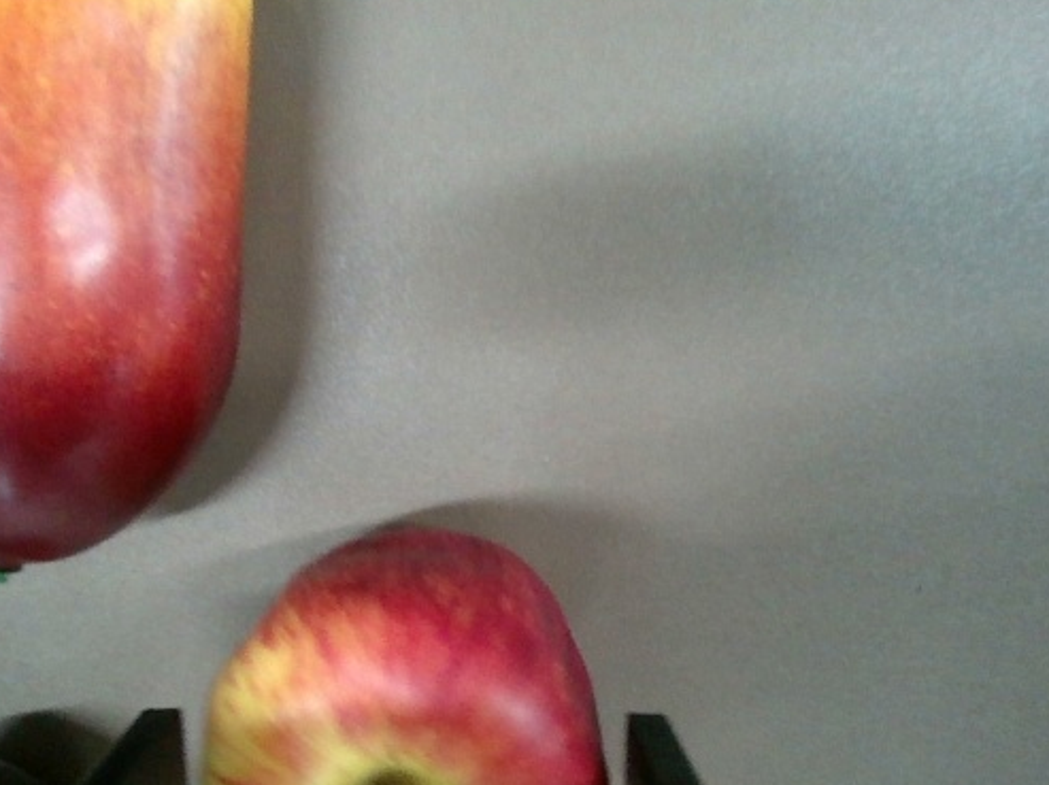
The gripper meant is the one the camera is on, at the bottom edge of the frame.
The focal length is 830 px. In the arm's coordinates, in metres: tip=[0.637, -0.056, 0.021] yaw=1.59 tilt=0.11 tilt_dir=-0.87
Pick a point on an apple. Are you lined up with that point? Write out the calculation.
Apple: at (409, 771)
Spot straight below the gripper: (403, 765)
Offset right in the picture ≈ 0.006 m
Offset up in the picture ≈ 0.021 m
Picture right, in the arm's axes = (cos(yaw), sin(yaw)) = (cos(1.59), sin(1.59)) = (-0.019, 1.000)
Picture up, in the arm's axes = (-sin(yaw), cos(yaw)) = (-1.000, -0.019)
Move = offset right · picture right + offset up · picture up = 0.006 · (-0.019, 1.000) + 0.021 · (-1.000, -0.019) = (-0.021, 0.006) m
Target = tip + move = (0.637, -0.056) + (-0.021, 0.006) = (0.616, -0.050) m
Length of the move = √((-0.021)² + 0.006²) = 0.022 m
Lined up (within 0.02 m)? 0.022 ≥ 0.02, so no
